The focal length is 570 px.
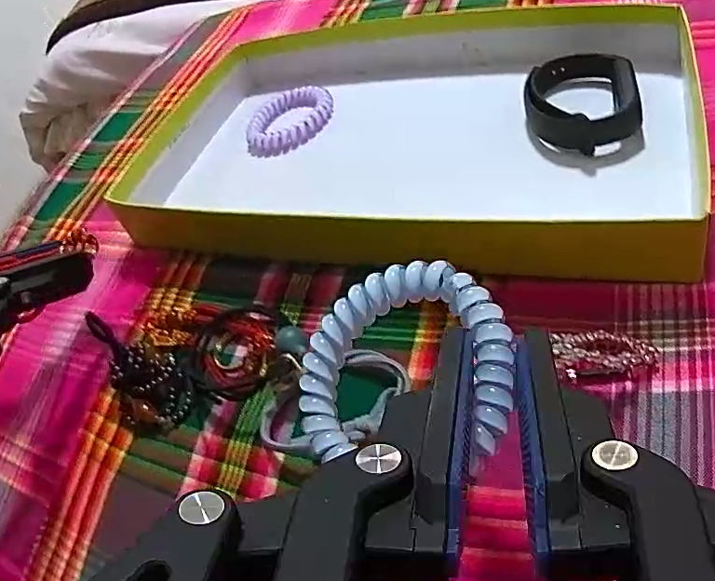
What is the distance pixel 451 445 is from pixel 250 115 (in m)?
0.300

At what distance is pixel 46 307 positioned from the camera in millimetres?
299

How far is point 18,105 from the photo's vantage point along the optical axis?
132.4cm

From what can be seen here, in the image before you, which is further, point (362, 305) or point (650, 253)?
point (650, 253)

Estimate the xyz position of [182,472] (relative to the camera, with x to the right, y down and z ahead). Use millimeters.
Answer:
(-69, 70, 205)

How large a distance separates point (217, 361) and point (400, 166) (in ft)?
0.398

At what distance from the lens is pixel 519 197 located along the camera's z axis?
225mm

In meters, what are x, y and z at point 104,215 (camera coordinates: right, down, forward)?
(-0.162, -0.041, 0.337)

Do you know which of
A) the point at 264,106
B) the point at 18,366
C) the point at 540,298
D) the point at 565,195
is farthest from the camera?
the point at 264,106

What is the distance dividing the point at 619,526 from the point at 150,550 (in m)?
0.063

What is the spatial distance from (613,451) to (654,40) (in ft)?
0.801

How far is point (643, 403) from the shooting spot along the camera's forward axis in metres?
0.159

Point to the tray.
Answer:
(400, 235)

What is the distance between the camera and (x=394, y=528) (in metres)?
0.074

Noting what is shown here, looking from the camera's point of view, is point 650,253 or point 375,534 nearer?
point 375,534

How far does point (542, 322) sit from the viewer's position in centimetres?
18.9

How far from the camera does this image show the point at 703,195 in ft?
0.520

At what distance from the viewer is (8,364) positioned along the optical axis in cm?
28.3

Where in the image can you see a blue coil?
[400, 323]
